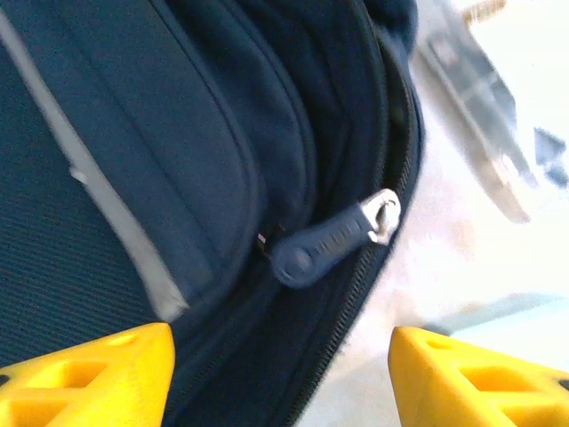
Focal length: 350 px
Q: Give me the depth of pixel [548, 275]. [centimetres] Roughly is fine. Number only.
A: 16
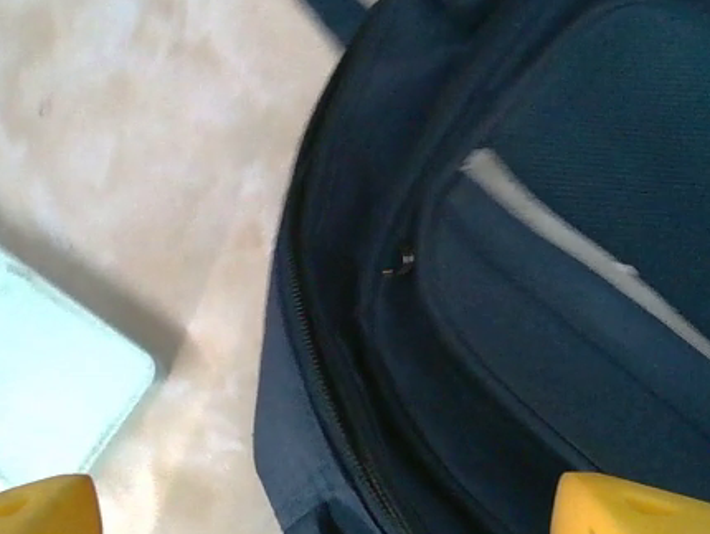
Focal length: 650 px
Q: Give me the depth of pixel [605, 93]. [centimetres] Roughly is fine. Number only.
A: 22
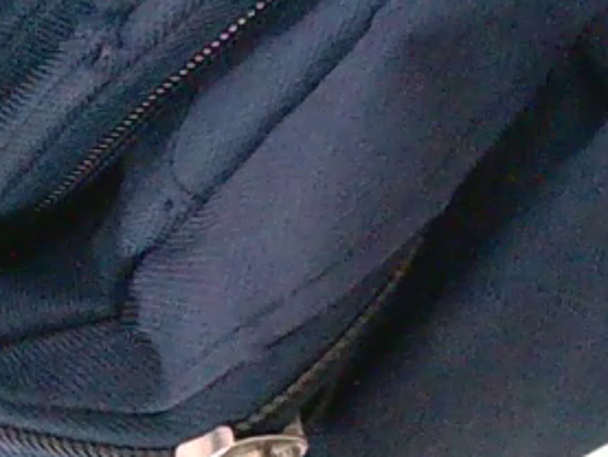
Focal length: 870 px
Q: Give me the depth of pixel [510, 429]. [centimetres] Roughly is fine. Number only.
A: 11
